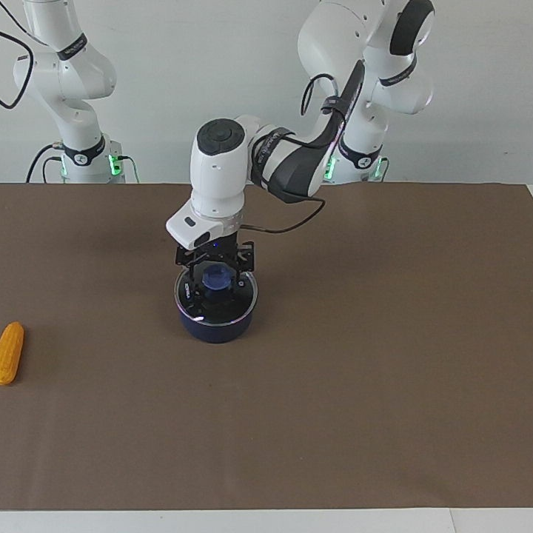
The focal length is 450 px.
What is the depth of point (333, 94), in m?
0.708
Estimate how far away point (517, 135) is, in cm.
190.9
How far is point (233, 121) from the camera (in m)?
0.659
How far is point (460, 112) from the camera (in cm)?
182.4
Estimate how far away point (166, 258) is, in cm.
109.6
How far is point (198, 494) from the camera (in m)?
0.791
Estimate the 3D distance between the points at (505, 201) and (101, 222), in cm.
106.9
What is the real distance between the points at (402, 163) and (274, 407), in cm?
154.0
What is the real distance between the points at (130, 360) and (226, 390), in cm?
20.6
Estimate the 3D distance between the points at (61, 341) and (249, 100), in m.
1.226
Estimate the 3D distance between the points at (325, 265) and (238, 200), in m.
0.453
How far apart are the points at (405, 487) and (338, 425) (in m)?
0.146
